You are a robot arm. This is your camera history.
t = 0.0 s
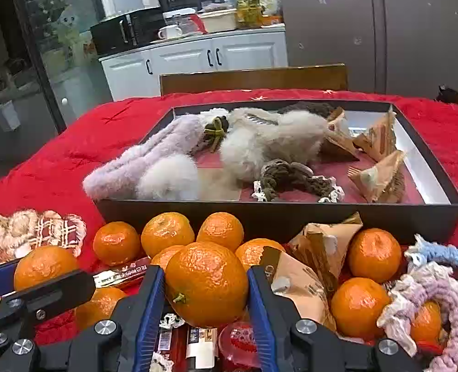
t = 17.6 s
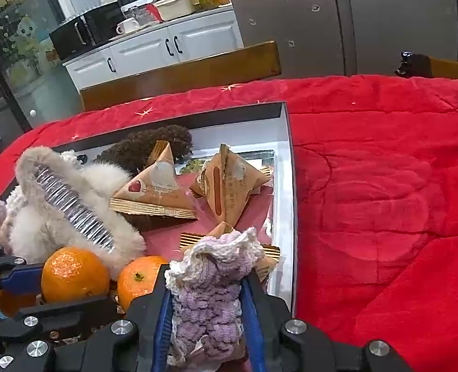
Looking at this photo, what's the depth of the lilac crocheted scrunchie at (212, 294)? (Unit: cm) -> 10.8 centimetres
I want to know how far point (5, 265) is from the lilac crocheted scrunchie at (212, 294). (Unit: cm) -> 13.0 centimetres
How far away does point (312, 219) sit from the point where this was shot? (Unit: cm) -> 18.2 centimetres
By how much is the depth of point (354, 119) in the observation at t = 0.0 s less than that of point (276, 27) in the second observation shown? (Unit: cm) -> 59.8 centimetres
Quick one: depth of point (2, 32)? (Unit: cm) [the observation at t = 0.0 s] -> 230.6 centimetres
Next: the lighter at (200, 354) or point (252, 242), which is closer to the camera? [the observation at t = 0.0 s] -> the lighter at (200, 354)
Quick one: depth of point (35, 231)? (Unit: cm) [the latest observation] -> 16.3 centimetres
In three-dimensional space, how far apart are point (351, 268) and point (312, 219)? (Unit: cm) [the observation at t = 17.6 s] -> 4.6 centimetres
